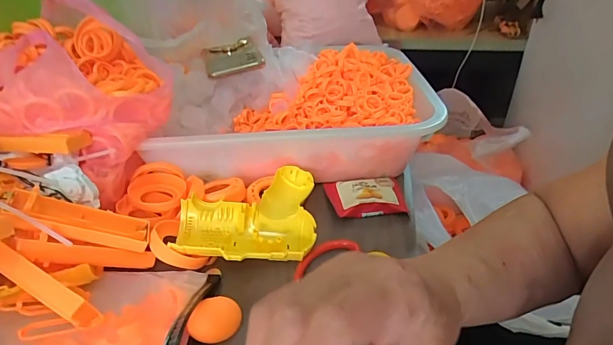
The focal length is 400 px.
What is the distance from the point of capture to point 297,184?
0.452 m

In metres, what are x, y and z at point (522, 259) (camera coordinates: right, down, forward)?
(0.147, 0.059, 0.274)

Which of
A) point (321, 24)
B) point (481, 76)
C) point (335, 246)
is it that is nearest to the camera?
point (335, 246)

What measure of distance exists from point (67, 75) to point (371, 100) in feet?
1.086

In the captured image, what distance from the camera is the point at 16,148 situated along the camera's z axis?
385 mm

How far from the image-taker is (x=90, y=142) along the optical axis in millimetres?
402

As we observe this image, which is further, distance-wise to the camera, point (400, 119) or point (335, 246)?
point (400, 119)

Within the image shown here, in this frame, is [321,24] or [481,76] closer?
[321,24]

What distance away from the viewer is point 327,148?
1.427 ft

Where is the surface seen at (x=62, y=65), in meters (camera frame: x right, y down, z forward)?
(-0.229, -0.100, 0.378)

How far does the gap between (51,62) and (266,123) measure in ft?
0.850

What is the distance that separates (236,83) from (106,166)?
0.216 meters

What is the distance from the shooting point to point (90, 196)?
14.30 inches

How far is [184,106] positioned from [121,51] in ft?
0.349

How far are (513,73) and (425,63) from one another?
1.374ft

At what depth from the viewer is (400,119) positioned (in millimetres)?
476

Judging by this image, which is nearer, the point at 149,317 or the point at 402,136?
the point at 149,317

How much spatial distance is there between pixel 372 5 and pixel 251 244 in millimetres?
808

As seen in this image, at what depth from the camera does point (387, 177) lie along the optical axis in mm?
478

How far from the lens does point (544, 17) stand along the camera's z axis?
786 millimetres

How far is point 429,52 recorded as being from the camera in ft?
3.188

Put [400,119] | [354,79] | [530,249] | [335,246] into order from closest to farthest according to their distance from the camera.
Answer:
[530,249] < [335,246] < [400,119] < [354,79]

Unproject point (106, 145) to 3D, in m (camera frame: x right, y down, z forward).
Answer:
(-0.197, -0.027, 0.396)
